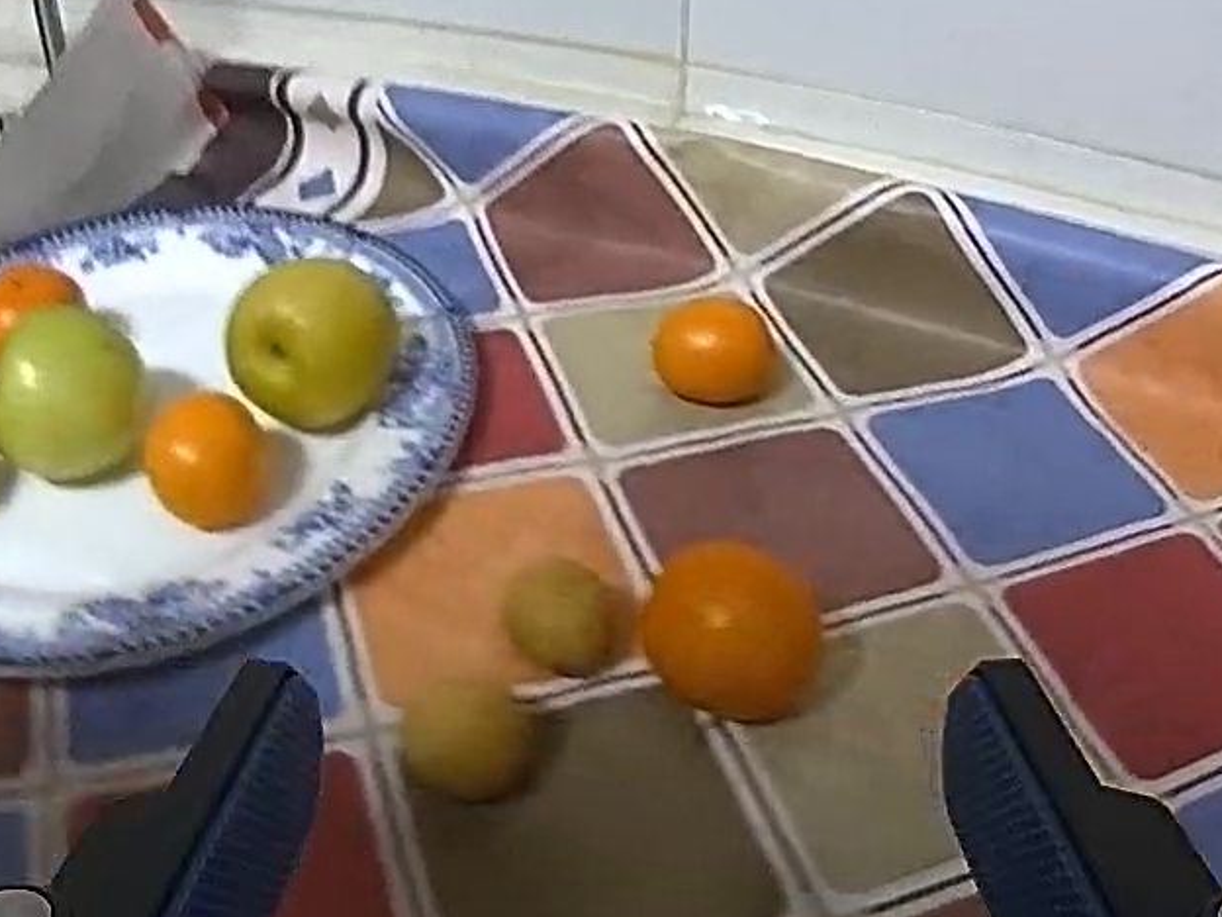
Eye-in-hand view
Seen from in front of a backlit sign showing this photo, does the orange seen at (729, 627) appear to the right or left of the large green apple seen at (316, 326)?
right

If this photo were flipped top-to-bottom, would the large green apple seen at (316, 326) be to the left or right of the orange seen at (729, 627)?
left

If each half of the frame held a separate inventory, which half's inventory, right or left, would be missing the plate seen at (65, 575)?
right

